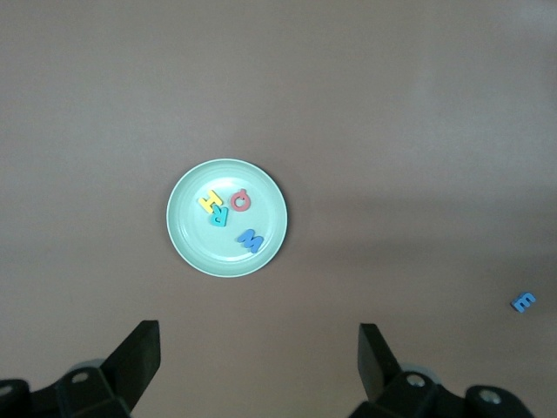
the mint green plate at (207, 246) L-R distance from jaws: left by 118 millimeters
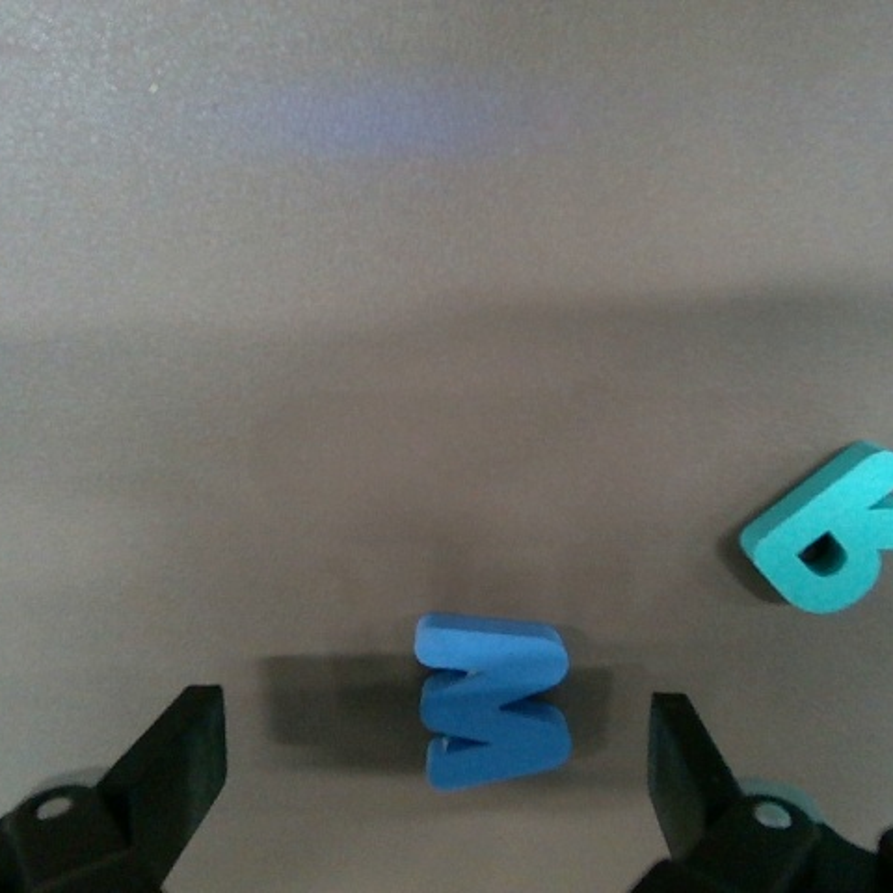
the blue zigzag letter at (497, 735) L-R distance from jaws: right by 13 millimeters
